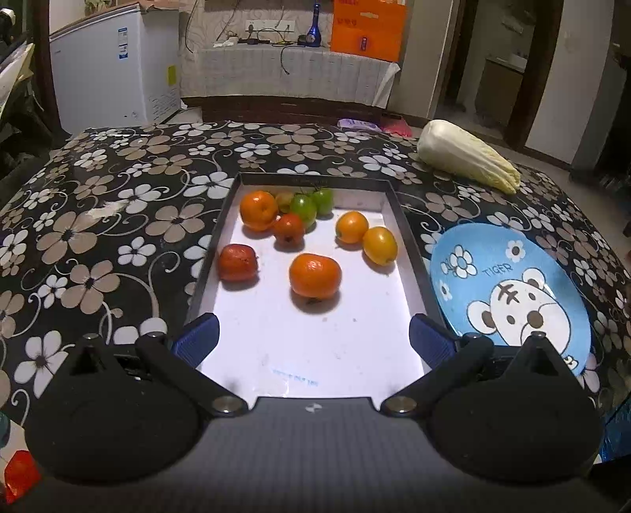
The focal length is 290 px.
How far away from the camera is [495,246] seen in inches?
11.76

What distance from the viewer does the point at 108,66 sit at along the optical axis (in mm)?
1167

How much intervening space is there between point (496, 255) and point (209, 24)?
224.5 centimetres

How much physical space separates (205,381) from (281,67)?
1.776 m

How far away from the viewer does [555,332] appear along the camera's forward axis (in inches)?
8.73

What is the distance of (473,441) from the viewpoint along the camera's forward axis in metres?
0.043

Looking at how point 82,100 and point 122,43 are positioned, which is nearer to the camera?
point 122,43

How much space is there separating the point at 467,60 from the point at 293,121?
247.3 centimetres

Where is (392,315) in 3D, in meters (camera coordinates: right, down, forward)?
(0.066, 0.057, 0.238)

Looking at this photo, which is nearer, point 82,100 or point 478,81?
point 82,100

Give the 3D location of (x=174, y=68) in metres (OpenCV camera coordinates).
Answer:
(-0.985, -1.261, 1.616)

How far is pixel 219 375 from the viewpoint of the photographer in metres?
0.186

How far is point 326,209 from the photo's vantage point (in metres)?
0.320

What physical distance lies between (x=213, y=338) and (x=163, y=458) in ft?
0.294

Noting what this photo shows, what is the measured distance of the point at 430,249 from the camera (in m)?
0.313

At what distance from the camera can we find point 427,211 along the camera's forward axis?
14.49 inches

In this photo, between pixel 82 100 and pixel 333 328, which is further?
pixel 82 100

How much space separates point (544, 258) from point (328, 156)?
1.143 ft

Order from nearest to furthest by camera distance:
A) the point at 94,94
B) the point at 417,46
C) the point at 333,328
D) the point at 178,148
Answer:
the point at 333,328, the point at 178,148, the point at 94,94, the point at 417,46

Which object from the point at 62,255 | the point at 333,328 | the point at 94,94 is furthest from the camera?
the point at 94,94

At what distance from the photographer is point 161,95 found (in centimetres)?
156.5

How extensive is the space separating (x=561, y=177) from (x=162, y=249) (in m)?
3.064

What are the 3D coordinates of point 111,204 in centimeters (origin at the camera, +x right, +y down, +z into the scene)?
(-26.8, -5.8, 31.9)
